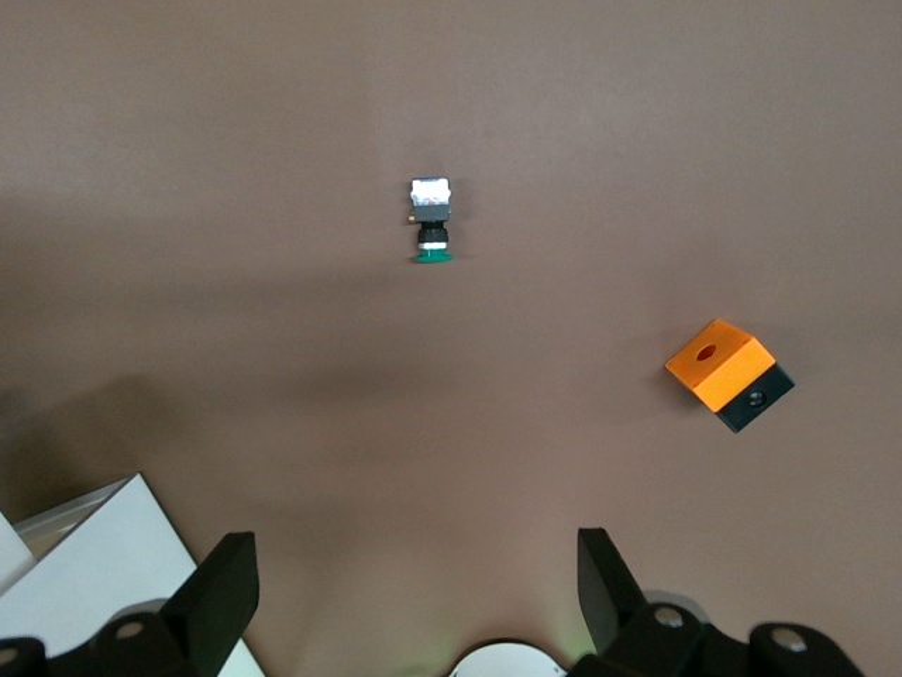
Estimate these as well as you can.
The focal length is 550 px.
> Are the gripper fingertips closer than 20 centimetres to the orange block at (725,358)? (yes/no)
No.
